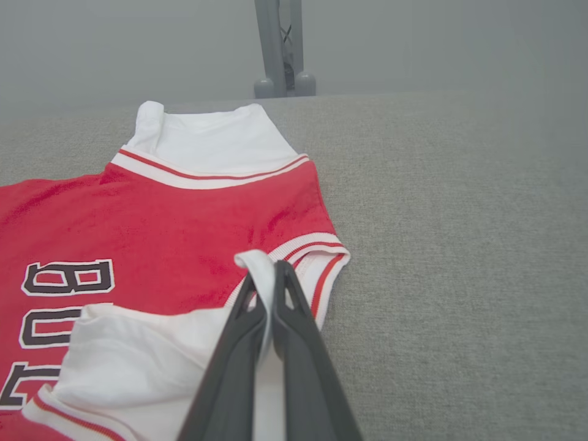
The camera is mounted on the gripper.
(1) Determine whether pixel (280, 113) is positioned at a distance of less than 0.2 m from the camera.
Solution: no
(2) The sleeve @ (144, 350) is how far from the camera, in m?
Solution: Depth: 0.114 m.
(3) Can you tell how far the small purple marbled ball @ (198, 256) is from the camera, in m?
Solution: This image doesn't seem to have a small purple marbled ball in it.
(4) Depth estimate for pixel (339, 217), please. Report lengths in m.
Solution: Pixel (339, 217) sits about 0.199 m away.
